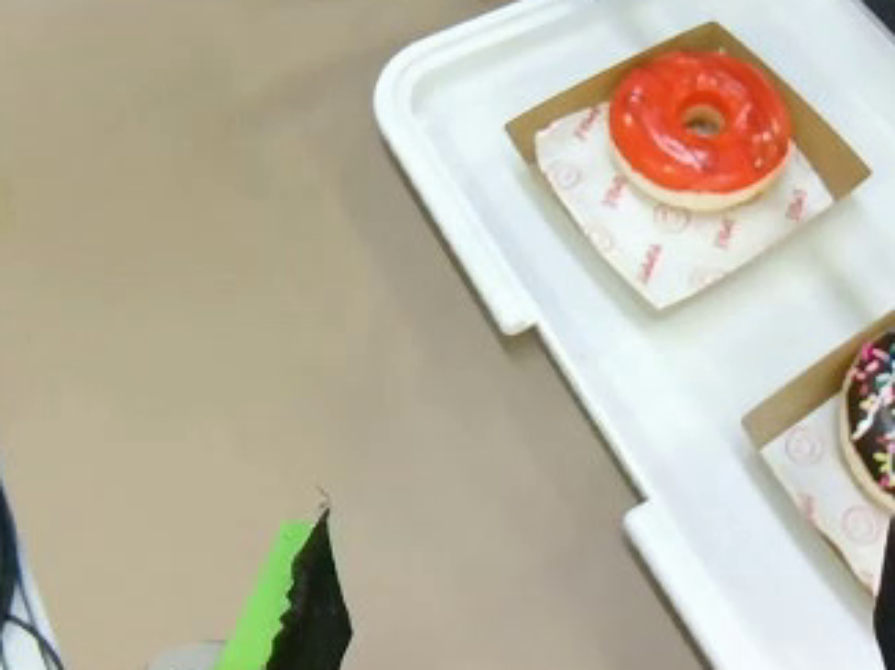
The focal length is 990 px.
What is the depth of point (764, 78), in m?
0.511
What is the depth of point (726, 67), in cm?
50.9
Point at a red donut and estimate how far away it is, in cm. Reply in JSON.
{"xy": [701, 122], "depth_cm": 49.9}
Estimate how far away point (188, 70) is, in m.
0.547
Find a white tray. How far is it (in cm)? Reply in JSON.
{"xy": [756, 586], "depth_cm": 40.7}
